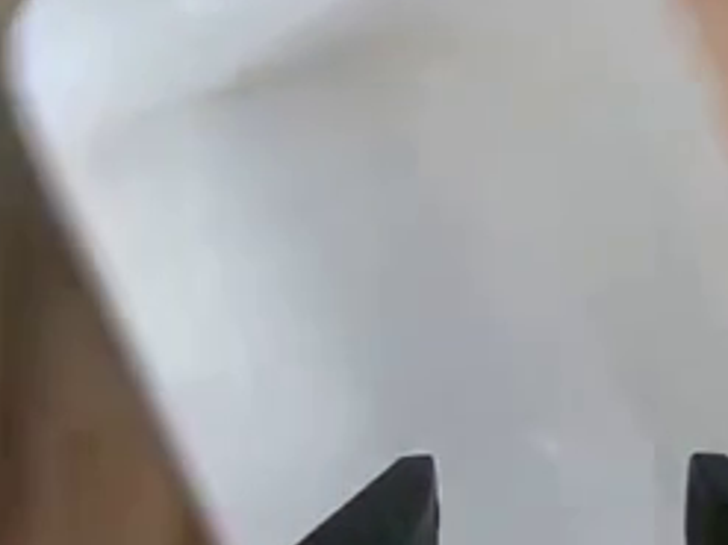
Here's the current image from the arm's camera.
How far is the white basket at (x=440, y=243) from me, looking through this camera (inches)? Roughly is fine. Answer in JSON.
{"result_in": 12}

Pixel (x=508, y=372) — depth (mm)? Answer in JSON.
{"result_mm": 305}

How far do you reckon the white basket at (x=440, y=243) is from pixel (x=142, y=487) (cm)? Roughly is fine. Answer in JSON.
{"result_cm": 12}

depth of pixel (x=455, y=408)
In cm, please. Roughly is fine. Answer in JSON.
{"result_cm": 30}

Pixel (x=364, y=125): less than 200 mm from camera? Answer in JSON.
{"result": false}

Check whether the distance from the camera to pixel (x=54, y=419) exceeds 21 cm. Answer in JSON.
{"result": true}

